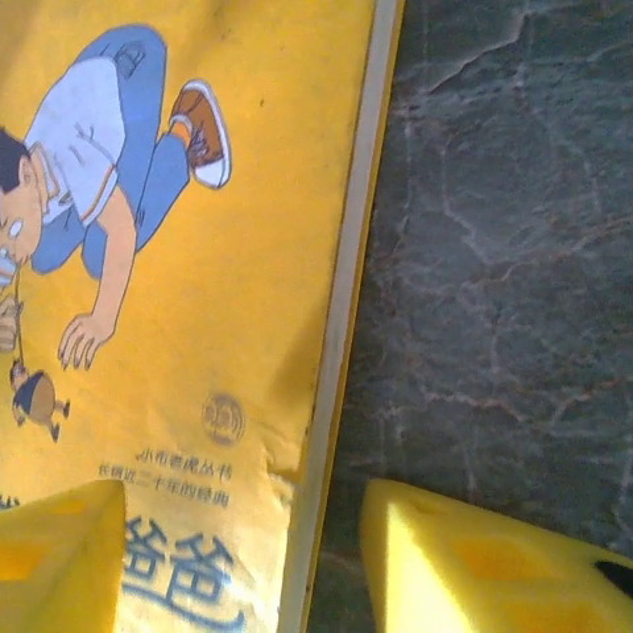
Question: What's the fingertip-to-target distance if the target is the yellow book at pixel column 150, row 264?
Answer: ~0.05 meters

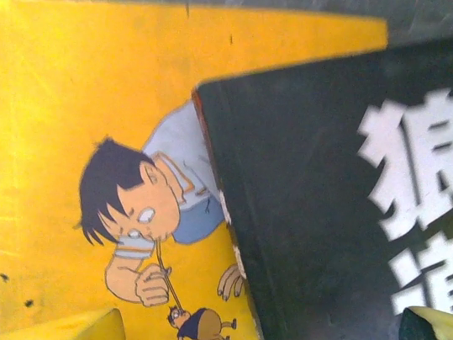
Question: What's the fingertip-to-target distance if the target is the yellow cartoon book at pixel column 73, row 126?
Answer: ~0.09 meters

